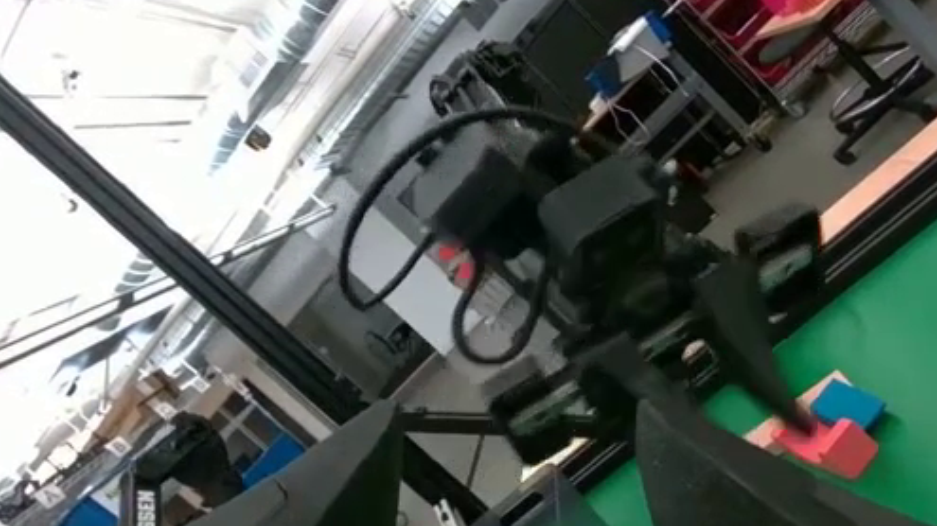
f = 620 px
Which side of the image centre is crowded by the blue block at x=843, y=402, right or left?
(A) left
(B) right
B
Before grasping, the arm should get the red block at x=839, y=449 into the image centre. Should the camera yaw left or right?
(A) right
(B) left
A
